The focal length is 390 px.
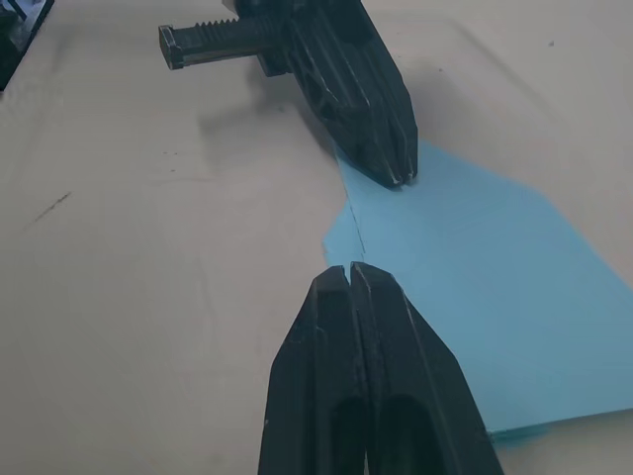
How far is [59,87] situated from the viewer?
0.628 feet

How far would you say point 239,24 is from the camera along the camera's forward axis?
150 mm

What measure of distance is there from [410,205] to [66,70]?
190 millimetres

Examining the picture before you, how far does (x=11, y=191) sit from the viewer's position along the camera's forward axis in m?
0.150

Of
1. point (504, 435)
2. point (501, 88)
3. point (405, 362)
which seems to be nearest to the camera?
point (405, 362)

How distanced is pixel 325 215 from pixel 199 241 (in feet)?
0.151

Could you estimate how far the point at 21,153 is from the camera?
0.163 m

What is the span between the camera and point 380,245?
0.129 m

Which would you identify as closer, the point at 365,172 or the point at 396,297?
the point at 396,297

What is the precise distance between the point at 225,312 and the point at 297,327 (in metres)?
0.053

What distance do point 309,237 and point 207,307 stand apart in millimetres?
41

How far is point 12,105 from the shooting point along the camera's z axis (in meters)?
0.183

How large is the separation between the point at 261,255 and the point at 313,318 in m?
0.064

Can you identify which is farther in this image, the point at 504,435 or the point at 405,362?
the point at 504,435

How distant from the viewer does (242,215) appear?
144 millimetres

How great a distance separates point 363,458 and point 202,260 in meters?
0.089

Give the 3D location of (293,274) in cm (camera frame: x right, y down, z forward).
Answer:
(-0.8, 1.3, 12.8)

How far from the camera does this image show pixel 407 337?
67 mm

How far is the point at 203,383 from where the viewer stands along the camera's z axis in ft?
0.352

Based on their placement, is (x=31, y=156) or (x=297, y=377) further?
(x=31, y=156)

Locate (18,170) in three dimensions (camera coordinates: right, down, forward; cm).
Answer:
(-12.3, -2.6, 15.7)

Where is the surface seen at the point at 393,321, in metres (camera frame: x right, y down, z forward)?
(0.014, 0.016, 0.069)

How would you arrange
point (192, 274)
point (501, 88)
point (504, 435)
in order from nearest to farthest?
point (504, 435) → point (192, 274) → point (501, 88)
